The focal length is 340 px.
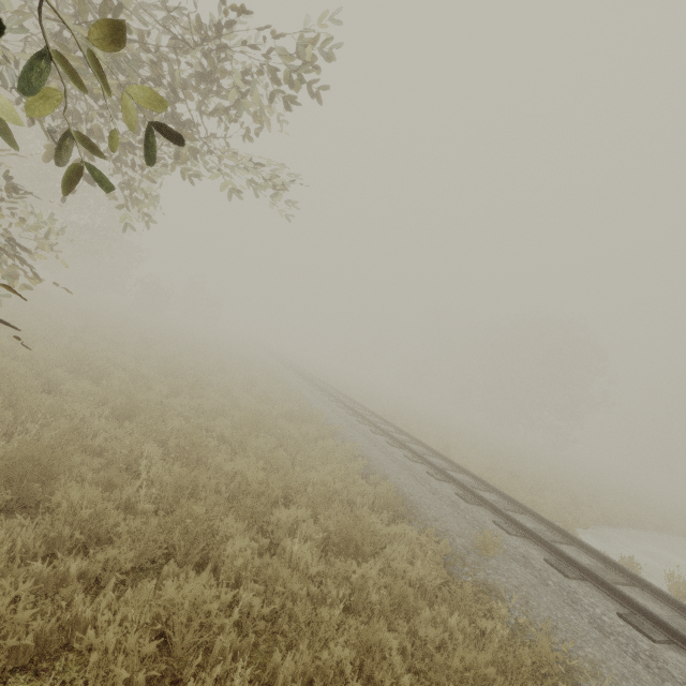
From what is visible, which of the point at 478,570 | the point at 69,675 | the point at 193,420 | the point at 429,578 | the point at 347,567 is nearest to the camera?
the point at 69,675

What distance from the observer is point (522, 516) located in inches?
345

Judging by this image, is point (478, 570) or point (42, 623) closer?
point (42, 623)

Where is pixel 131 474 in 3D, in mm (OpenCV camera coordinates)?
(-3462, 2147, 5609)

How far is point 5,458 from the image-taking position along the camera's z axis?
388cm

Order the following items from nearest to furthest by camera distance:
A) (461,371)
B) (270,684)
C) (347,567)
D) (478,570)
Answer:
(270,684) < (347,567) < (478,570) < (461,371)

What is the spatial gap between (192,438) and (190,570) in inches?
111

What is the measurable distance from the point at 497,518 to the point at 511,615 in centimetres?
325

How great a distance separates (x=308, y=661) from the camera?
3035 mm

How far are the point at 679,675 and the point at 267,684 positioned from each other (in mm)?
5101

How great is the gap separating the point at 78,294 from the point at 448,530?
33496 mm

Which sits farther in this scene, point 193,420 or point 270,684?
point 193,420

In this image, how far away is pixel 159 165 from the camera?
20.7 feet

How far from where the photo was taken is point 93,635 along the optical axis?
241cm

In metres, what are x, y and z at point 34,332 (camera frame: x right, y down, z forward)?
(-9.54, -0.32, 10.62)

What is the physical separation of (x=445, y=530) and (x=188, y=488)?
480 cm

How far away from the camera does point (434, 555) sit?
5621 millimetres

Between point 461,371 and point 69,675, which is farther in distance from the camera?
point 461,371

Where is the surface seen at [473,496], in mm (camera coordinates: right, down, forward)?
(3263, 3854, 8594)
